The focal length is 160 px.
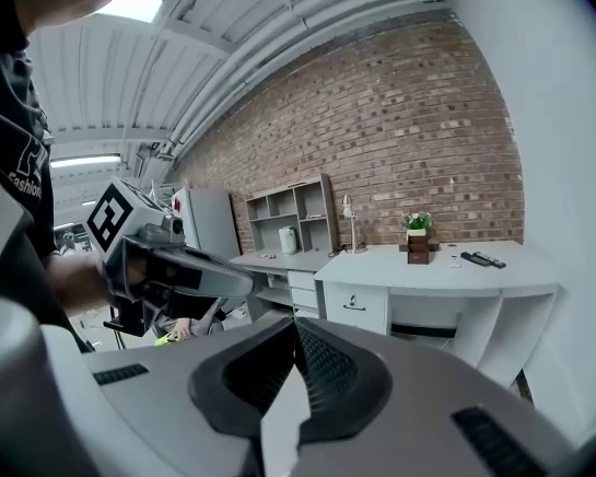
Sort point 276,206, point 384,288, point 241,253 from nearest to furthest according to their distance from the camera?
point 384,288 < point 276,206 < point 241,253

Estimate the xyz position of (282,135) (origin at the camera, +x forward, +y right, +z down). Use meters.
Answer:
(1.395, -0.139, -0.968)

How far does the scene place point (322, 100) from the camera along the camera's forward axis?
3.661 feet

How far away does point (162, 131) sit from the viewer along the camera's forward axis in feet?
6.606

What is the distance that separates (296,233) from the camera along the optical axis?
1.509 meters

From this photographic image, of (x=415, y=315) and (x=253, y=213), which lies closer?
(x=415, y=315)

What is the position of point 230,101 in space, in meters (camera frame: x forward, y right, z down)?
(1.572, -0.810, -1.668)

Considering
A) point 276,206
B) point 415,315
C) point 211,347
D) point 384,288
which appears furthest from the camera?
point 276,206

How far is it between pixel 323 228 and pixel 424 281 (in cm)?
90.7

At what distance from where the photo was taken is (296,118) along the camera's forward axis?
127.6cm

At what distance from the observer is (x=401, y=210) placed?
3.390ft

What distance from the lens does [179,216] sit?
1623 mm

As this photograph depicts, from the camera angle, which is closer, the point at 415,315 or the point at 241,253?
the point at 415,315

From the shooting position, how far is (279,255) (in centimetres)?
144.6

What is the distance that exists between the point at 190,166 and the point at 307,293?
2.944m

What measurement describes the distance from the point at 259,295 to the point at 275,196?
1055mm

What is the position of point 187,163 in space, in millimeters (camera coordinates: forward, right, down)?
(2570, -2047, -1401)

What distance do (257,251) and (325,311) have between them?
96.8 cm

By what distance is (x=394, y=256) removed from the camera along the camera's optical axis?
2.917 ft

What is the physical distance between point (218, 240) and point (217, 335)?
1.928 m

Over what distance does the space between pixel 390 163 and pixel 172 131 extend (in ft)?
10.880

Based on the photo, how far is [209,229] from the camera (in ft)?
5.593

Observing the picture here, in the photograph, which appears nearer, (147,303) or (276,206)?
(147,303)
